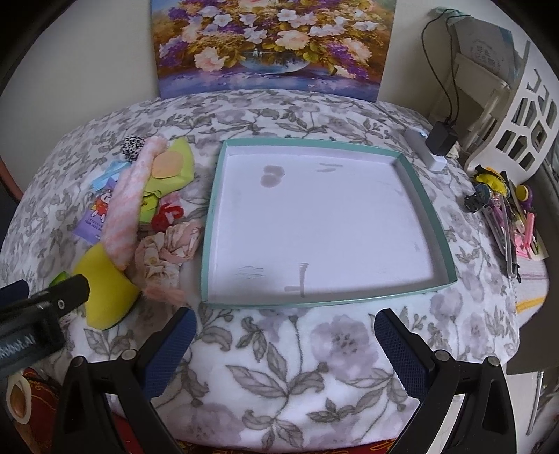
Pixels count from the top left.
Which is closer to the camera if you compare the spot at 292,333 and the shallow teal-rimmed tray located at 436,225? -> the spot at 292,333
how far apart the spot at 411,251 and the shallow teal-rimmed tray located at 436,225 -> 0.059 metres
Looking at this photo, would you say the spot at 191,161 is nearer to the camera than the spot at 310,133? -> yep
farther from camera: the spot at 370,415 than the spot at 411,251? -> nope
